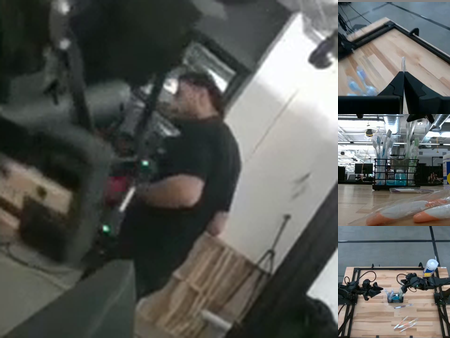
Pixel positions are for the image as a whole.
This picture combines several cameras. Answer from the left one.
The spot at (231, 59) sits 5.323 m from the camera.
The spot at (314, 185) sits 5.164 m from the camera.
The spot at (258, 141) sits 5.186 m from the camera.
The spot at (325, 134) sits 5.155 m from the camera.
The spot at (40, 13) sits 0.275 m from the camera.
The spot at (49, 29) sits 0.281 m from the camera.
